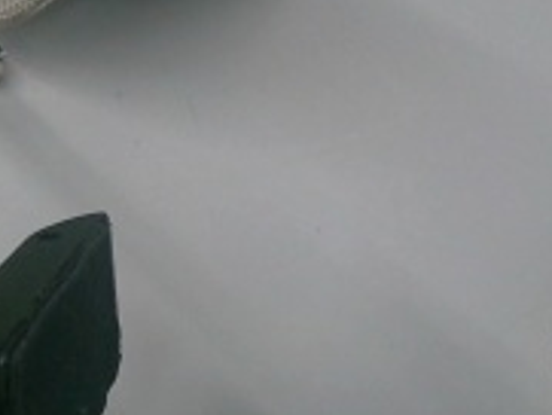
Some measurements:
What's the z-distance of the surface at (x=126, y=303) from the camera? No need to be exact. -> about 15 cm
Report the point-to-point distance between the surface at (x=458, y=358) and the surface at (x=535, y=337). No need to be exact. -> about 2 cm
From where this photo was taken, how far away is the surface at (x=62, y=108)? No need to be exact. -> about 18 cm
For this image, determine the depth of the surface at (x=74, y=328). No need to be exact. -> about 8 cm
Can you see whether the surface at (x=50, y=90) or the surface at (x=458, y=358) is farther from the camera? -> the surface at (x=50, y=90)
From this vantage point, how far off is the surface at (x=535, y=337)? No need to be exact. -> about 16 cm
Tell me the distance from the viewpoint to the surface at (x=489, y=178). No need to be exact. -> about 20 cm
